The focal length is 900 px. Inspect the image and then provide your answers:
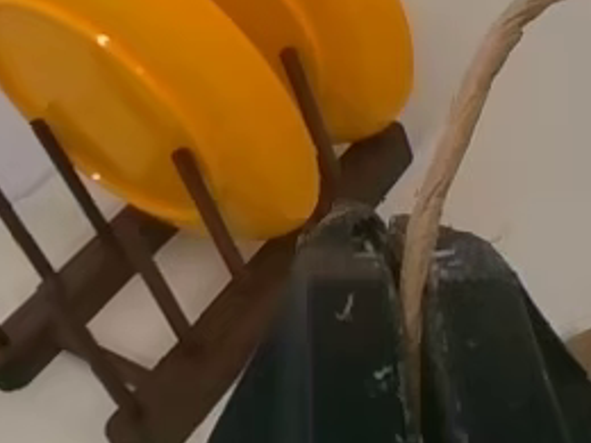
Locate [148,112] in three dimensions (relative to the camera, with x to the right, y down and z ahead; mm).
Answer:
(-56, -42, 348)

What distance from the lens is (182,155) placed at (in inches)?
14.08

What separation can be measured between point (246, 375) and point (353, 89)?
0.33 meters

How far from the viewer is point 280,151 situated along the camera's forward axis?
1.122ft

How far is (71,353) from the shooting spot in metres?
0.43

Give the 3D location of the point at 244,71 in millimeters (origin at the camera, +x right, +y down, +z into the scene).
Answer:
(-18, -53, 316)

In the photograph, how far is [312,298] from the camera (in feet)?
0.24

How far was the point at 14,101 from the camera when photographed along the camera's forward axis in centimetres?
43.2

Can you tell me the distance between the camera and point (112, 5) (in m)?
0.31

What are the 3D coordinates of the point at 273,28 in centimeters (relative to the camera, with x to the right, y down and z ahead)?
(-0.9, -8.3, 38.3)

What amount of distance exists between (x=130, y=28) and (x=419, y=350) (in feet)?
0.86

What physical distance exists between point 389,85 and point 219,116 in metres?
0.10

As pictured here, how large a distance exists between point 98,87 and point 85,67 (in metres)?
0.01

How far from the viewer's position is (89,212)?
0.47 m

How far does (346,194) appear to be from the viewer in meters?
0.44

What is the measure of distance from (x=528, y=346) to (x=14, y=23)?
0.33 meters

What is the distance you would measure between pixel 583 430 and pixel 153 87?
278mm

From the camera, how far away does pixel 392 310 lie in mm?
73
